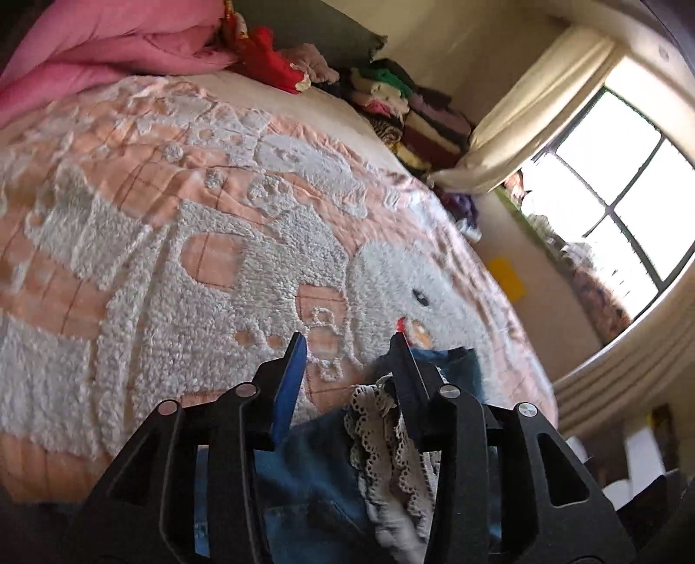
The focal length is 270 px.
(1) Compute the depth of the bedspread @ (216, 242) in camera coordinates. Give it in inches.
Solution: 7
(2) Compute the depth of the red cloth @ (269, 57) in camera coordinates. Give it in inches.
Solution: 24
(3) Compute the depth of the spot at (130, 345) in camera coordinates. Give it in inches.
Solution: 4
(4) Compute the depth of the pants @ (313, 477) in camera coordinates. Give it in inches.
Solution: 4
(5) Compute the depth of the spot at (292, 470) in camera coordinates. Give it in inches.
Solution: 4
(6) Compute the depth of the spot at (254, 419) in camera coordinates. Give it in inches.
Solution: 3
